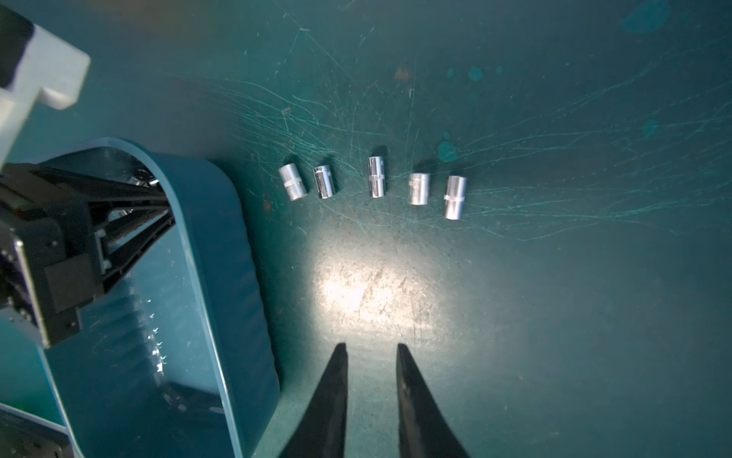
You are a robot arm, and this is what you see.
Measured from the camera, the bare mat at column 554, row 277 is 16 cm away.
Measured from the camera, pixel column 532, row 44 is 15 cm away.
Measured from the camera, pixel column 167, row 414 is 24 cm away.
Measured from the camera, the box at column 222, row 238 is 17 cm away.
Measured from the camera, pixel column 299, row 78 is 18 cm away.
Measured from the camera, pixel column 205, row 115 is 20 cm away.
